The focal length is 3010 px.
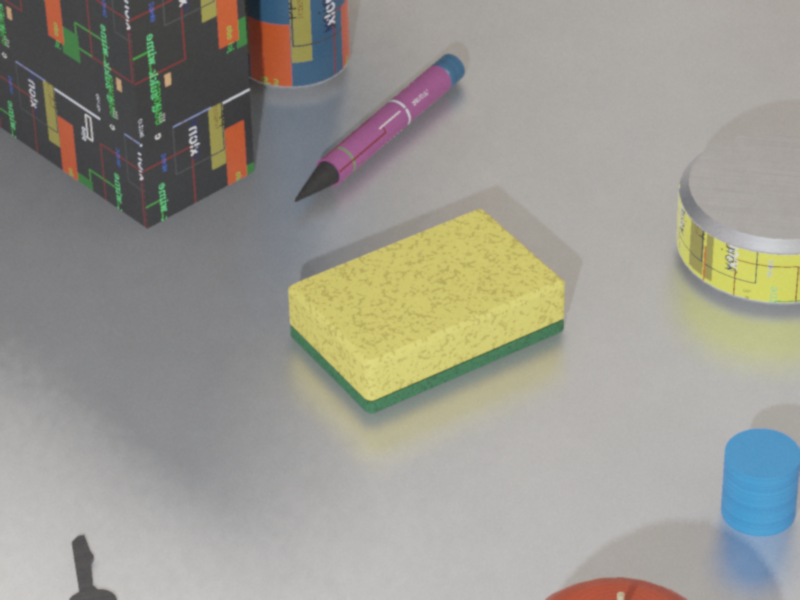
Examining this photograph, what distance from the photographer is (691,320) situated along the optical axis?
4.117 feet

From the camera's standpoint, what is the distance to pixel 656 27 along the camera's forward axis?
142.8 cm

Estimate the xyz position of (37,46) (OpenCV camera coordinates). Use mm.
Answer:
(-158, -110, 1311)

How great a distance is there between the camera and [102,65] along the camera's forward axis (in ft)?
4.185

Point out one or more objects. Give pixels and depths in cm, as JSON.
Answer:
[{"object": "sponge", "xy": [426, 310], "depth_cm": 122.0}, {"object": "cylinder", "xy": [760, 482], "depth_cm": 113.4}]

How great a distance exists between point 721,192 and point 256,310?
0.662ft

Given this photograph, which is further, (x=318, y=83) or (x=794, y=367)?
(x=318, y=83)

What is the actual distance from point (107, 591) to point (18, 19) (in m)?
0.302

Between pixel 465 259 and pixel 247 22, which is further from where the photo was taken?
pixel 247 22

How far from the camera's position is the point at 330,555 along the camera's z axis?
114.7 centimetres

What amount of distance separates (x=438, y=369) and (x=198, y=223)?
0.504 feet

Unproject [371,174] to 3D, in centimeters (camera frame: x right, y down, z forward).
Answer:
(-1.3, -5.6, 133.9)

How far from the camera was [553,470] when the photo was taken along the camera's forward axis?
3.881ft

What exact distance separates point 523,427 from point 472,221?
0.349ft

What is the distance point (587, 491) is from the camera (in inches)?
46.18

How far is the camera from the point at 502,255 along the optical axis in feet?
4.092

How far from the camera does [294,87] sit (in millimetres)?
1386

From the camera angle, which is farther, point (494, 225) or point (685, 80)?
point (685, 80)
